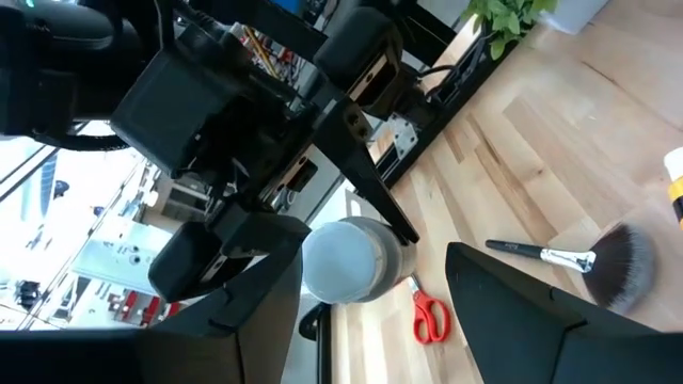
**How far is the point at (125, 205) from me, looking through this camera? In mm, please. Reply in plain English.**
Relative to the camera, the point at (125, 205) sits at a depth of 4870 mm.

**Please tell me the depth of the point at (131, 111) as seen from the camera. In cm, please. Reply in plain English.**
From the viewpoint of this photo, the point at (131, 111) is 13.5 cm away.

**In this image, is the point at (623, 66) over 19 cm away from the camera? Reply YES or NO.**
YES

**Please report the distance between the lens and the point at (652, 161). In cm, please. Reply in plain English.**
The range from the camera to the point at (652, 161) is 27.6 cm.

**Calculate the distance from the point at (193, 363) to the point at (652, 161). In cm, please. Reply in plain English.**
A straight line from the point at (193, 363) to the point at (652, 161) would be 35.8 cm long.

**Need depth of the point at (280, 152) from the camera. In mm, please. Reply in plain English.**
The point at (280, 152) has a depth from the camera of 181 mm.

